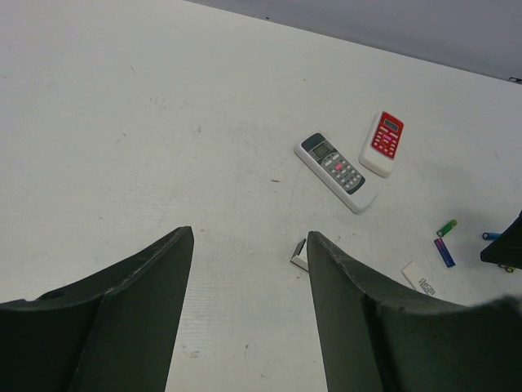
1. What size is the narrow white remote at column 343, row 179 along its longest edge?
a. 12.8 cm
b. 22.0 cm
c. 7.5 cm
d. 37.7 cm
a
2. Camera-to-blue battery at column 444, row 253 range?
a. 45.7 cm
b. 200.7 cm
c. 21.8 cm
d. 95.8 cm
a
